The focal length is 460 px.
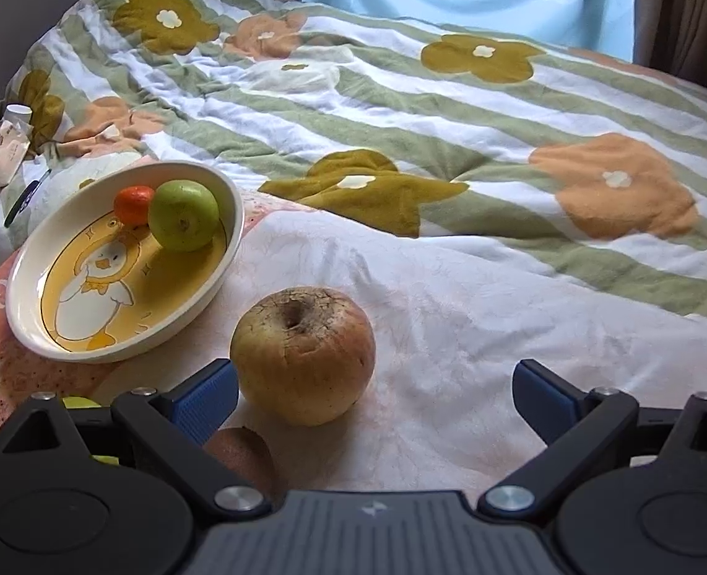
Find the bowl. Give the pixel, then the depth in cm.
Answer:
(33,321), 28.4 cm

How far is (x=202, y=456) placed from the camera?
72 mm

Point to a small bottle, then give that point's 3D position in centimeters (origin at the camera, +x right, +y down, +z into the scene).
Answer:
(9,147), at (-79.5, -30.0, 80.5)

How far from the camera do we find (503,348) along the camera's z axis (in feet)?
0.873

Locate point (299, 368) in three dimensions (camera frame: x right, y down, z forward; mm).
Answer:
(-25, 37, 209)

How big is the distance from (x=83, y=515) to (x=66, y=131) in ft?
3.596

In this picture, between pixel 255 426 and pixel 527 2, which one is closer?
pixel 255 426

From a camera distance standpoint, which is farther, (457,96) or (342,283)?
(457,96)

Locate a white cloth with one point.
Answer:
(460, 321)

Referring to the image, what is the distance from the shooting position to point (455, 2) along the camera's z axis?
1274 mm

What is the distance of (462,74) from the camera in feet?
2.911

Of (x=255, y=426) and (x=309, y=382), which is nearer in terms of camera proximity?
(x=309, y=382)

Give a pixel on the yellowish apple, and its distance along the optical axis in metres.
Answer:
(303,355), 0.209 metres

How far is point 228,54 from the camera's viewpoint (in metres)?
1.086

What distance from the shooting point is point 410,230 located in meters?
0.613

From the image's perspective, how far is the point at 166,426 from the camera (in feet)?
0.264

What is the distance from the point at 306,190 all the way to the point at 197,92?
0.526m

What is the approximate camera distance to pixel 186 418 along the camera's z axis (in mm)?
104

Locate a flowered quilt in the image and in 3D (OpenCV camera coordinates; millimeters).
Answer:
(429,122), at (135, -294, 785)

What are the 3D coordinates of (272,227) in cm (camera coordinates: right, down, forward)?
(-6.3, -4.7, 35.4)

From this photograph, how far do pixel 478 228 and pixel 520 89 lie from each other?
430 mm

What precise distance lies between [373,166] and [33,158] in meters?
0.805
